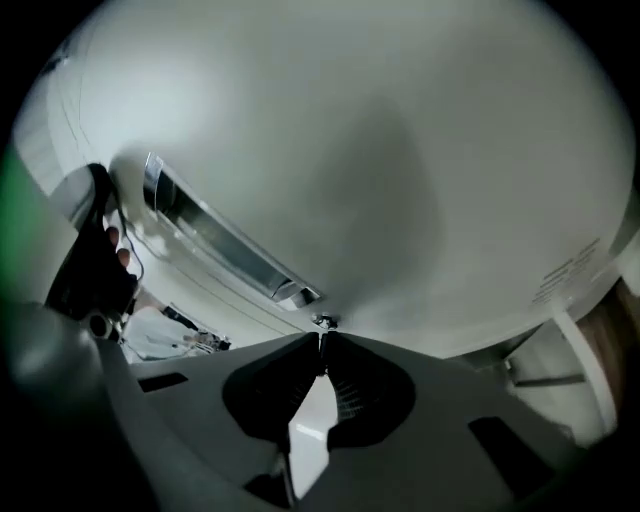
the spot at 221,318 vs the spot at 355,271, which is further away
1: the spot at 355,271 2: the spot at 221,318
2
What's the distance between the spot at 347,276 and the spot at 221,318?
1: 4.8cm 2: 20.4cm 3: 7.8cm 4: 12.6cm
2
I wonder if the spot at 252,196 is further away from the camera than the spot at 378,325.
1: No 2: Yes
1
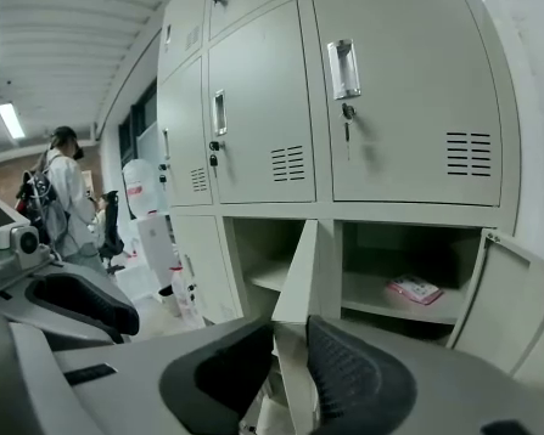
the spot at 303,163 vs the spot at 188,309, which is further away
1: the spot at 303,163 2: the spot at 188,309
2
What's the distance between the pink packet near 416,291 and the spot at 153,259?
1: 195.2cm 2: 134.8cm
1
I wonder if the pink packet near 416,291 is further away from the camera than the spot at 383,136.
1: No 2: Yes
2
